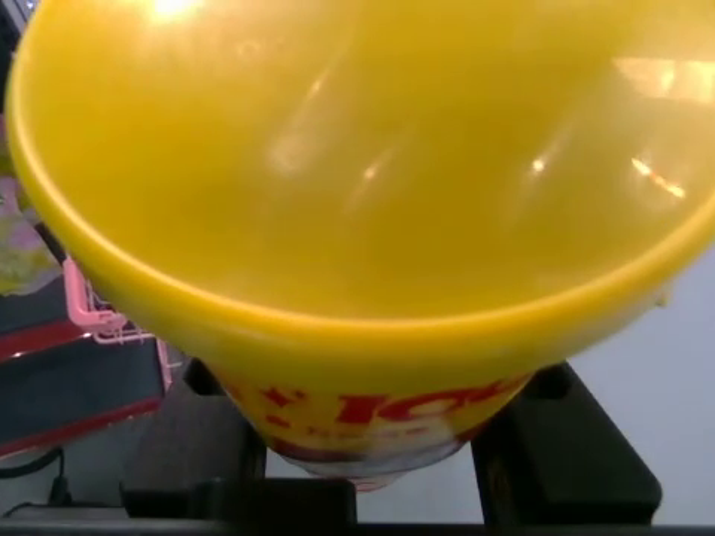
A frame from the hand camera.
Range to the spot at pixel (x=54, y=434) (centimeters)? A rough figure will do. 99
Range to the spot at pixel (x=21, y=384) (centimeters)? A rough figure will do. 98
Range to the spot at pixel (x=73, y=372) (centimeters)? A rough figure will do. 101
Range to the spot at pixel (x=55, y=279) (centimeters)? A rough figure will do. 70
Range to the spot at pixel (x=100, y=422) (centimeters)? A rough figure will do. 102
